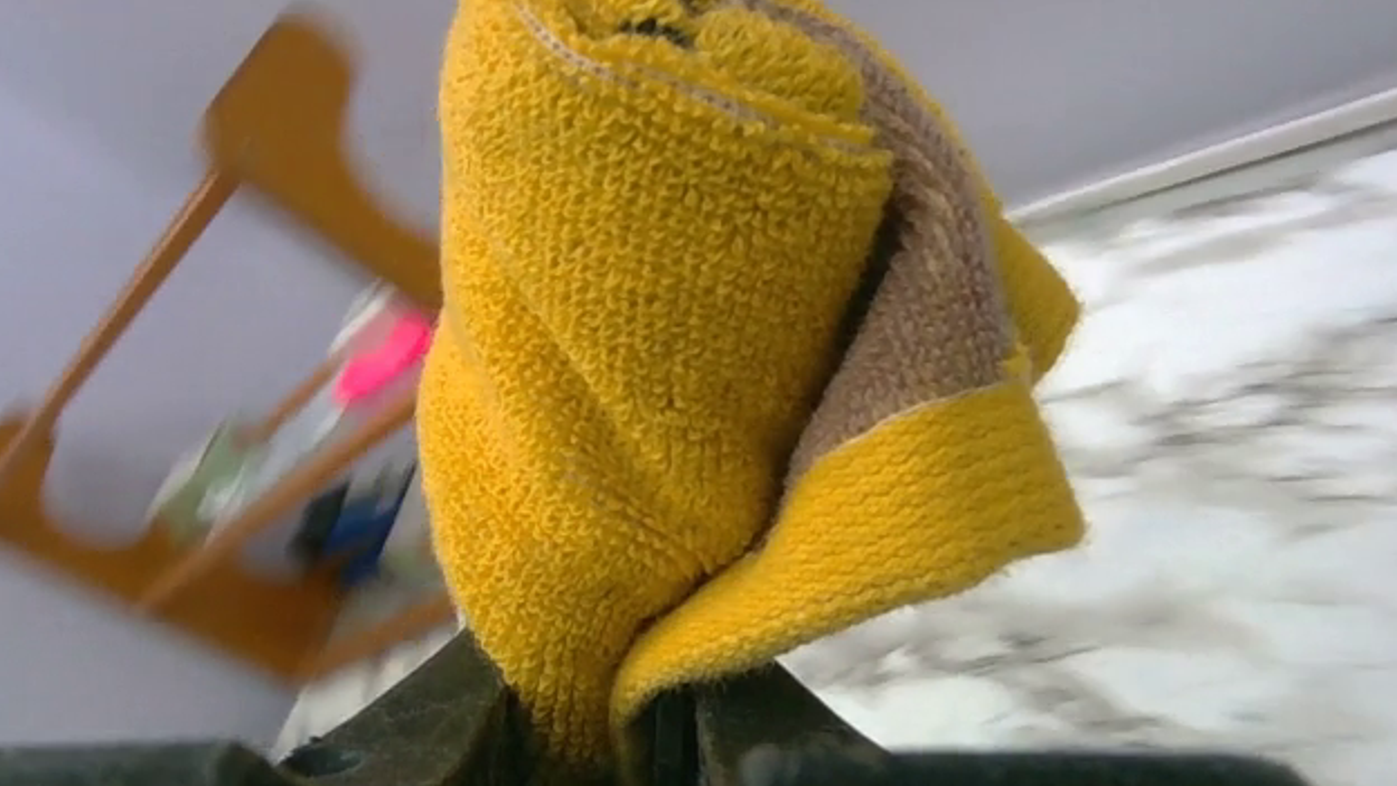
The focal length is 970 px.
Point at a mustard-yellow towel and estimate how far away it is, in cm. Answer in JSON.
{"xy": [742, 464], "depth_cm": 8.7}
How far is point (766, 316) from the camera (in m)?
0.082
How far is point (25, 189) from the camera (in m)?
0.788
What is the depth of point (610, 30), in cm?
8.1
